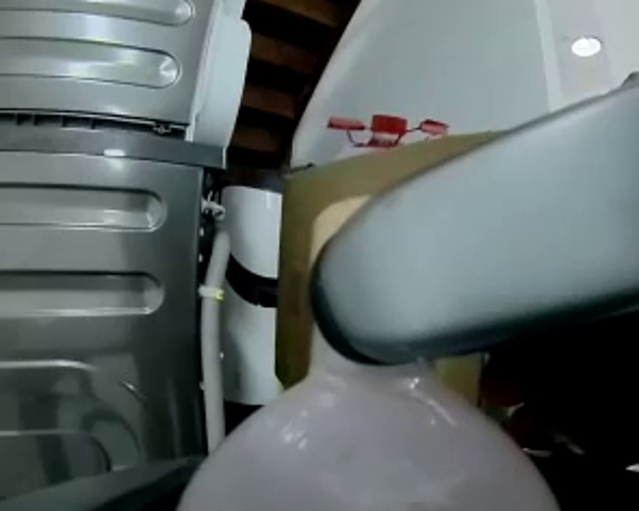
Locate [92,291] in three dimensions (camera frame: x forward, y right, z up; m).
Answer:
(0.328, -0.250, -0.033)

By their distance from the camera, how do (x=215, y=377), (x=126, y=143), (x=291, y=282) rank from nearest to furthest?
(x=126, y=143)
(x=215, y=377)
(x=291, y=282)

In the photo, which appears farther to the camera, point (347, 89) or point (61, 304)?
point (347, 89)

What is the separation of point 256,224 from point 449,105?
2.510 feet

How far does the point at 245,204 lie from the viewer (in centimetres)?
110.3

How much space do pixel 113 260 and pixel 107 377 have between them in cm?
13.1

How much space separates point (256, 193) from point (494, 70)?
854 mm

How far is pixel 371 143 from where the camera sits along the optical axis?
0.540m

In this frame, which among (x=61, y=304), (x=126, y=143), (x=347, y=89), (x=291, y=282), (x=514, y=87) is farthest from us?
(x=347, y=89)

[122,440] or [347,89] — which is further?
[347,89]

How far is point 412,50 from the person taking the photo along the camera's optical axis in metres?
1.208

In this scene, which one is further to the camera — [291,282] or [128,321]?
[291,282]

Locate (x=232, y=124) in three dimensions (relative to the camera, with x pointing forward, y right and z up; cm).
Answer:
(48.5, -13.2, 19.8)

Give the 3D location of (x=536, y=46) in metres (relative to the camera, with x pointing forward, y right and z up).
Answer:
(0.740, 0.586, 0.616)

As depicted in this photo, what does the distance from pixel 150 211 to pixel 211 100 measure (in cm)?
18.2

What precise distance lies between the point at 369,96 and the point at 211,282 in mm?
1371

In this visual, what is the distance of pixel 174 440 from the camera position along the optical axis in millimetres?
356

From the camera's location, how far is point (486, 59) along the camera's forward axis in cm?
89.3

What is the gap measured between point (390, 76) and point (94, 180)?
4.362ft

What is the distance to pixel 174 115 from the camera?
376 mm

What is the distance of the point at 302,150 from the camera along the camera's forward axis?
2.149m

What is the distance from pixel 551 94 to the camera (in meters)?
0.723

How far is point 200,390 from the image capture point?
38.4 centimetres
